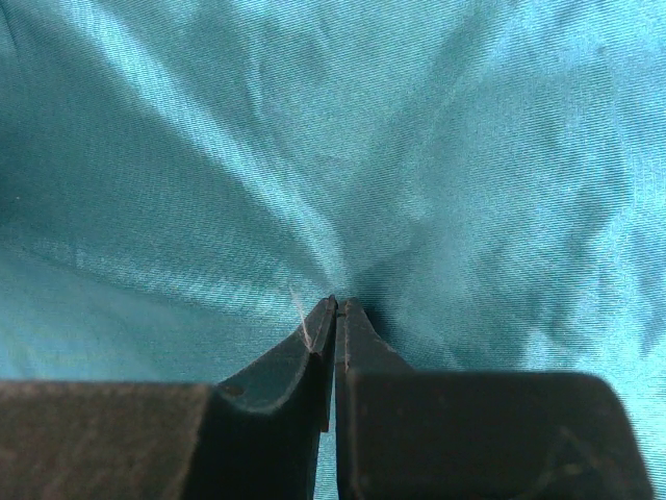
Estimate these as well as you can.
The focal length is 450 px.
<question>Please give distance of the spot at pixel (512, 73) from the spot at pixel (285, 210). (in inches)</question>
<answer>3.2</answer>
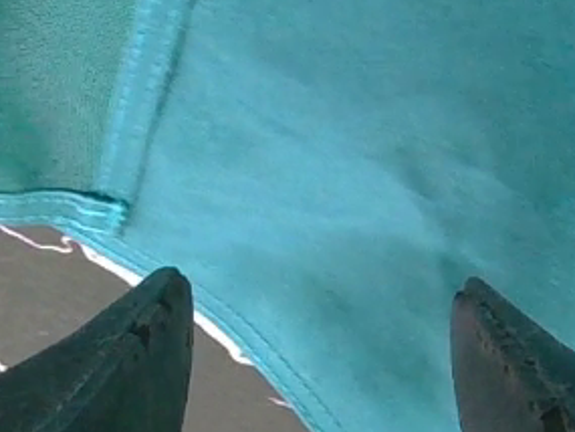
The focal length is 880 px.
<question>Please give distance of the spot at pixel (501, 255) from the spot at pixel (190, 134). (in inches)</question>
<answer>2.5</answer>
